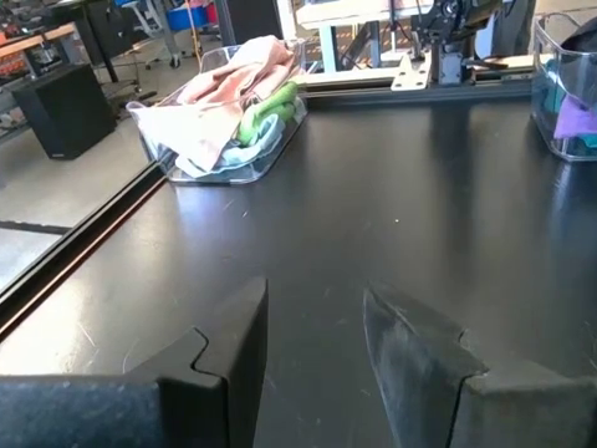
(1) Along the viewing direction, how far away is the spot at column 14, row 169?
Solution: Looks like 322.4 centimeters.
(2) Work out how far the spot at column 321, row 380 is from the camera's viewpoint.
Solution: Close to 26.7 centimeters.
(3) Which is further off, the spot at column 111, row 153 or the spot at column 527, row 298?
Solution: I think the spot at column 111, row 153.
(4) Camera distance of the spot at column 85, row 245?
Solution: About 44.3 centimeters from the camera.
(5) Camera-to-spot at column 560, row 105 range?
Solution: 40.5 centimeters, roughly.
